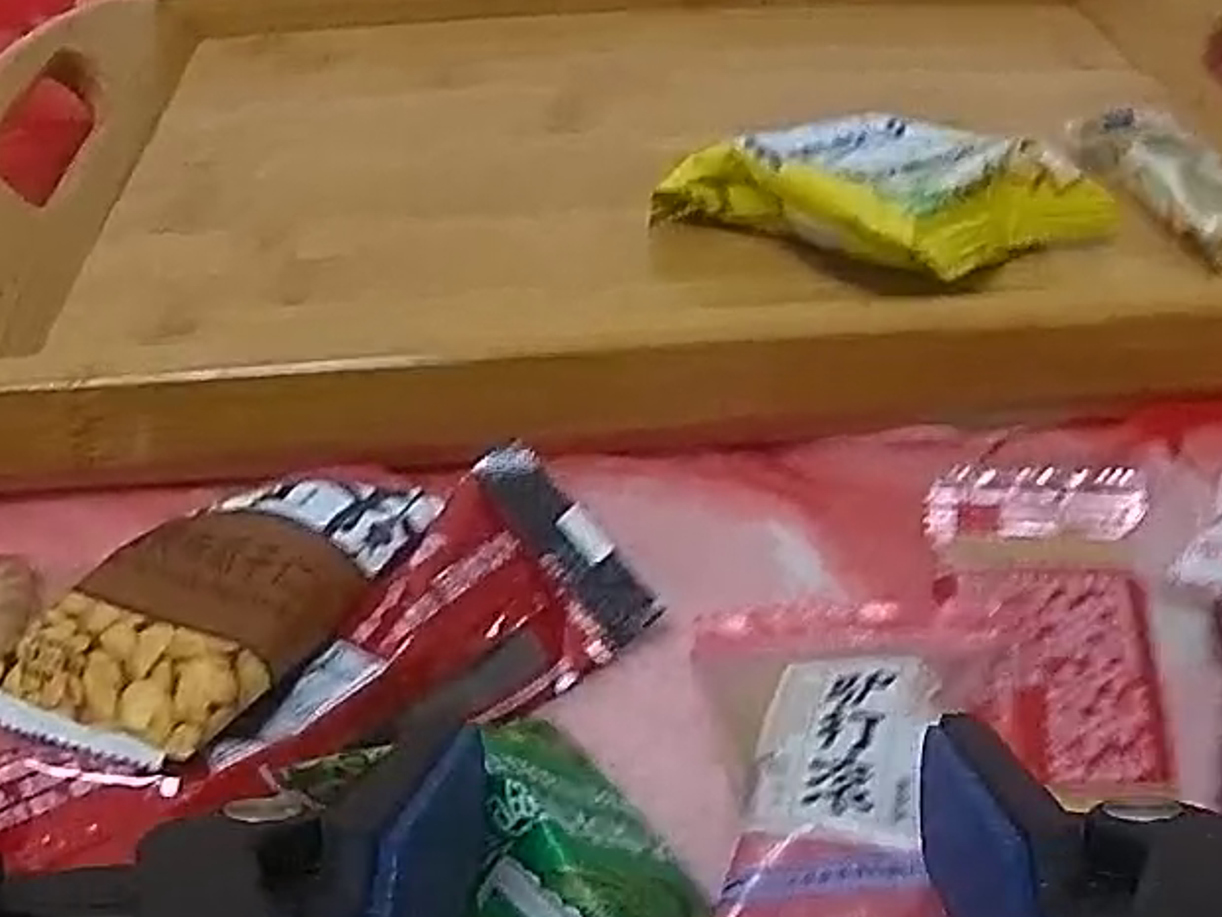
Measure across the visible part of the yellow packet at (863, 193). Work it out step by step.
Actual span ≈ 9.8 cm
Endpoints: (680, 160), (1102, 238)
Span in the image = sqrt((1102 - 680)^2 + (238 - 160)^2) = 429 px
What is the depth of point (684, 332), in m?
0.263
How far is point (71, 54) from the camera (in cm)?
38.4
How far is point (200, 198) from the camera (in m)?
0.353
